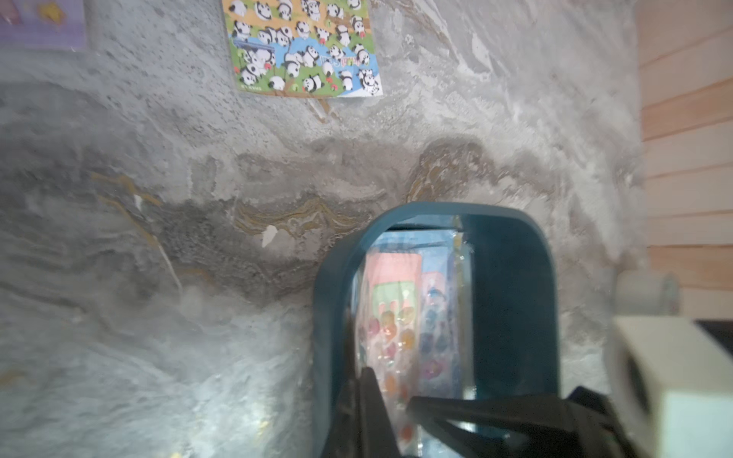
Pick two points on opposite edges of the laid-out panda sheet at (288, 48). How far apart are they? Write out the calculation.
Physical size ~ 9.5 cm
Opposite edges: (230, 48), (374, 48)
Size in pixels = 374 - 230 = 144 px
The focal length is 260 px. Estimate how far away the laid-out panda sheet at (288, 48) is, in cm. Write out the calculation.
Depth = focal length * physical size / size in pixels = 260 * 9.5 / 144 = 17.2 cm
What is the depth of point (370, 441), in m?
0.062
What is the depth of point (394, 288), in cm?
15.5
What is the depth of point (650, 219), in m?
0.464
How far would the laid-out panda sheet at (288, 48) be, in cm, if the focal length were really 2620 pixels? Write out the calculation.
Depth = focal length * physical size / size in pixels = 2620 * 9.5 / 144 = 172.8 cm
